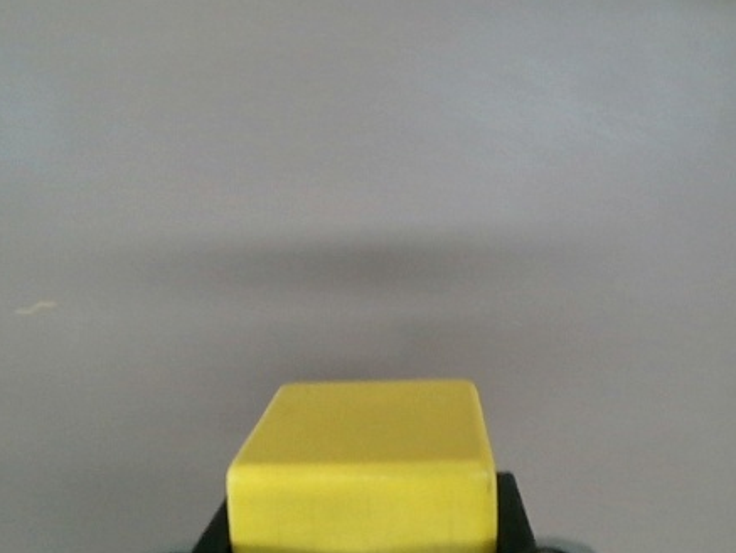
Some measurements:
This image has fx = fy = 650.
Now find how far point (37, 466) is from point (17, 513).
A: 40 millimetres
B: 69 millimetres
A: 40 millimetres
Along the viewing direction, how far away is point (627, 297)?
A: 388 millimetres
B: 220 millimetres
A: 388 millimetres
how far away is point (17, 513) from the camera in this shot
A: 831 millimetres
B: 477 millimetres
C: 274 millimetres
B: 477 millimetres
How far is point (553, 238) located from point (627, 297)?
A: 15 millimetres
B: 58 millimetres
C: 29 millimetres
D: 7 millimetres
B: 58 millimetres
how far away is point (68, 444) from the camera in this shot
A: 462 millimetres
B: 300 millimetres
A: 462 millimetres
